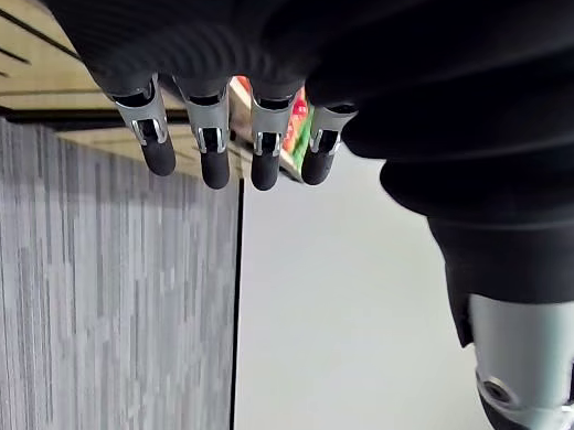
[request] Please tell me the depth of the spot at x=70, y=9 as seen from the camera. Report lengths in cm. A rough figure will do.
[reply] 7 centimeters
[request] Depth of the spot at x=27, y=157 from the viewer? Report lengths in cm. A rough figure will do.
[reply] 85 centimeters
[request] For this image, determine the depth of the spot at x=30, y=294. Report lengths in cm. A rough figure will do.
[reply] 87 centimeters
